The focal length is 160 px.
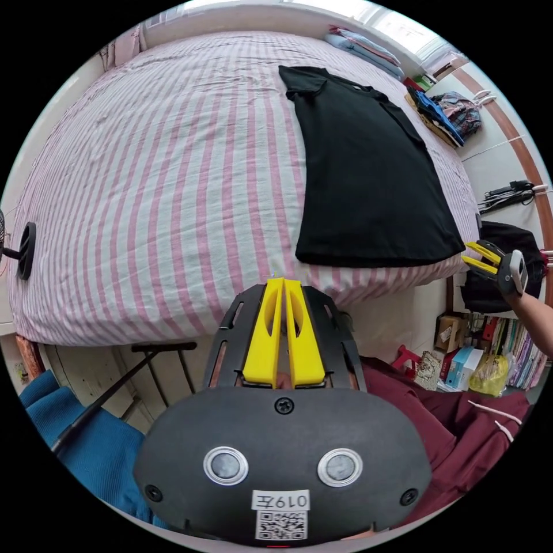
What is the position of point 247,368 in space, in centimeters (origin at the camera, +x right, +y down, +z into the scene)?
(-1.4, 3.9, 6.4)

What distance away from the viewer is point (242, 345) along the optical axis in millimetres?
74

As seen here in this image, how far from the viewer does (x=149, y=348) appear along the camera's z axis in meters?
0.632

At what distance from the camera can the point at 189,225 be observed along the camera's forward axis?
18.8 cm

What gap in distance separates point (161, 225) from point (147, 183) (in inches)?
3.63

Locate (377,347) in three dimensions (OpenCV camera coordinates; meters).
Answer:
(0.706, 0.481, 0.979)

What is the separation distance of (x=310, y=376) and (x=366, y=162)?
0.365 meters

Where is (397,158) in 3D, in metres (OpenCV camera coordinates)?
(0.293, -0.301, 0.264)

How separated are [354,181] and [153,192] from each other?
0.329 meters

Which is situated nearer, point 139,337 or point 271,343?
point 271,343

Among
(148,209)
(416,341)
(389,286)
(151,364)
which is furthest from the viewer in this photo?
(416,341)

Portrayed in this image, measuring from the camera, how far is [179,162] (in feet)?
0.619

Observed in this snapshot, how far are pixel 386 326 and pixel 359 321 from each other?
27.7cm

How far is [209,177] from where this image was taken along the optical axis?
19.8 centimetres

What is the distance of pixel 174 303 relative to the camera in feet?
0.604

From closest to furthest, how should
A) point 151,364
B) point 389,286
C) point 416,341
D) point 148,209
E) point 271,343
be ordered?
point 271,343, point 148,209, point 389,286, point 151,364, point 416,341

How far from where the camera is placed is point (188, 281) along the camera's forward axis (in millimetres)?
187

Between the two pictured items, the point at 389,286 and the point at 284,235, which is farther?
the point at 389,286

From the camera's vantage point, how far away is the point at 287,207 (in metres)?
0.216

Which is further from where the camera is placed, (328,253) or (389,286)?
(389,286)

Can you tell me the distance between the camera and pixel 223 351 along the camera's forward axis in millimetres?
74

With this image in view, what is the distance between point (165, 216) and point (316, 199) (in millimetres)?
220

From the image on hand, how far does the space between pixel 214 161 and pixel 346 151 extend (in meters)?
0.240
